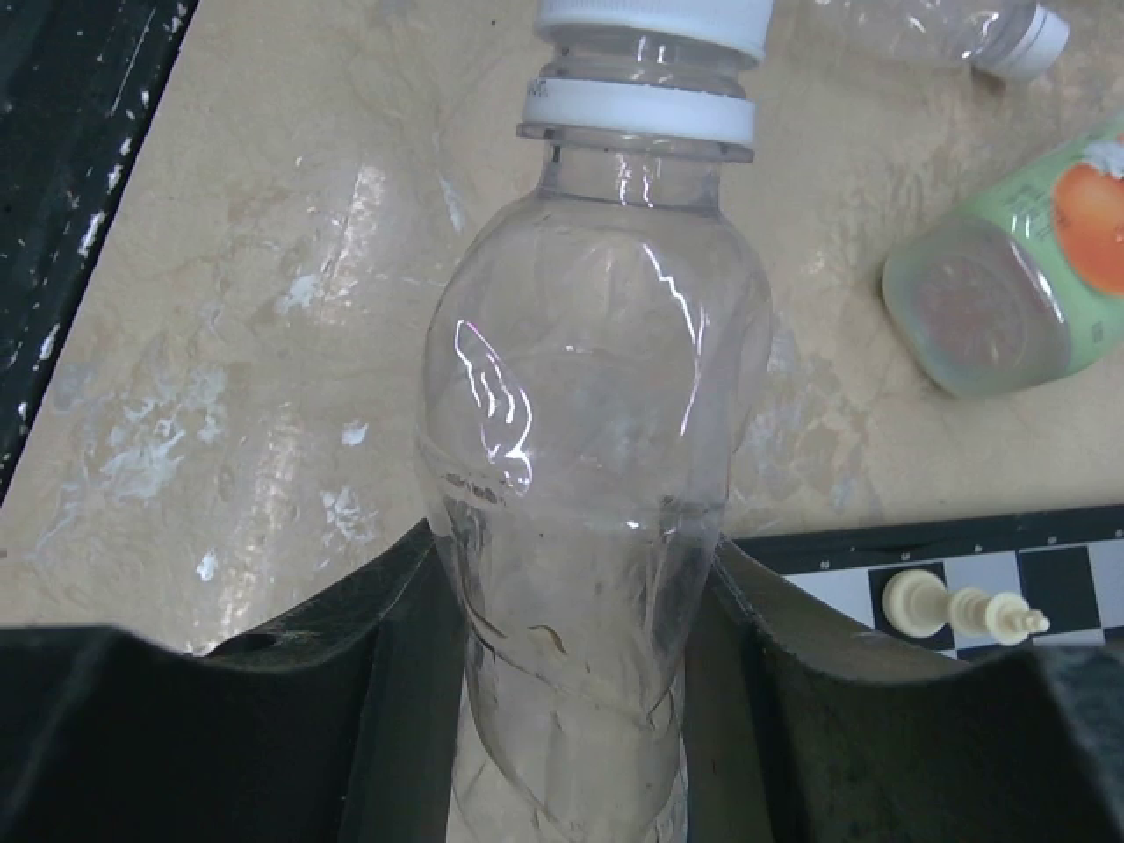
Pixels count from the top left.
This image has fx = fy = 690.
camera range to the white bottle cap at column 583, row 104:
3.2 inches
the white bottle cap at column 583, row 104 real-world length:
1.1 inches
